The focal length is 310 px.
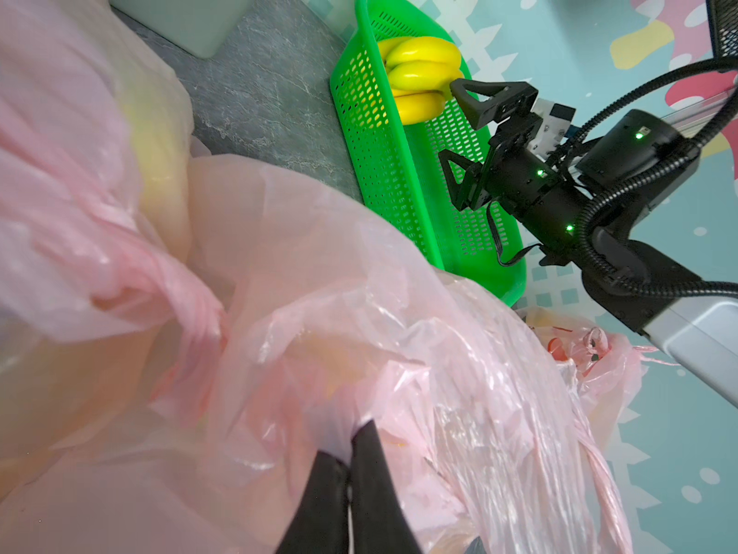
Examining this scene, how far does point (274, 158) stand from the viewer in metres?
0.301

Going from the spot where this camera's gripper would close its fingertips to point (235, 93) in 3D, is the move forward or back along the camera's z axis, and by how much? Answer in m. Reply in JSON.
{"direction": "forward", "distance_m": 0.185}

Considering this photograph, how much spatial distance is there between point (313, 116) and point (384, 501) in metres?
0.370

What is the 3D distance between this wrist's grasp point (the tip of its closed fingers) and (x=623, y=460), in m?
0.713

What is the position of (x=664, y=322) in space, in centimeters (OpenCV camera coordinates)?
(22.5, 3.3, 25.5)

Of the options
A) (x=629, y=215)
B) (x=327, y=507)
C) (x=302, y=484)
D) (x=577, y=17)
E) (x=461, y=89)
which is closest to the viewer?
(x=327, y=507)

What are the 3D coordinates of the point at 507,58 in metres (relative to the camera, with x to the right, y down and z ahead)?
(0.223, -0.335, 0.516)

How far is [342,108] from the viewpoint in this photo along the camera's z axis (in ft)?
1.195

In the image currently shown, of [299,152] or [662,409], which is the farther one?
[662,409]

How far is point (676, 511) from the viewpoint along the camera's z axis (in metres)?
0.534

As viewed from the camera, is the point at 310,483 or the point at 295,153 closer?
the point at 310,483

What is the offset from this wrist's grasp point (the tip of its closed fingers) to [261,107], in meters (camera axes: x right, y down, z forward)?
(-0.102, -0.208, 0.205)

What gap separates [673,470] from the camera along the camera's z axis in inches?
21.50

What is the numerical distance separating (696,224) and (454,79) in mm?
541

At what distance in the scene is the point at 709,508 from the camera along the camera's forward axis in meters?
0.514

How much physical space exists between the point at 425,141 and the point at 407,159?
10.06 inches

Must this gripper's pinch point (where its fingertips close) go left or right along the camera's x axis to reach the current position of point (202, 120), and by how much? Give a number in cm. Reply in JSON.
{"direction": "left", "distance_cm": 13.5}

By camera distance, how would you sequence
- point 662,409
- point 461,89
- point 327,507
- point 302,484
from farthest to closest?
1. point 662,409
2. point 461,89
3. point 302,484
4. point 327,507

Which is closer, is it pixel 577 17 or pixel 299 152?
pixel 299 152

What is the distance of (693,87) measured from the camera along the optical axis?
57.8 cm

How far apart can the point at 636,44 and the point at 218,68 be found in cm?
62.0

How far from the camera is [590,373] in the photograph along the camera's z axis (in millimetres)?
462

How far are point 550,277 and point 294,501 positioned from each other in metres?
0.772

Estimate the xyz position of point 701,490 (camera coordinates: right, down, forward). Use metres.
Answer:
(0.507, 0.306, 0.522)

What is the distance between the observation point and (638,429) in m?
0.584

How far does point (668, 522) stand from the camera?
53.6 centimetres

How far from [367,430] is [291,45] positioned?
0.405 m
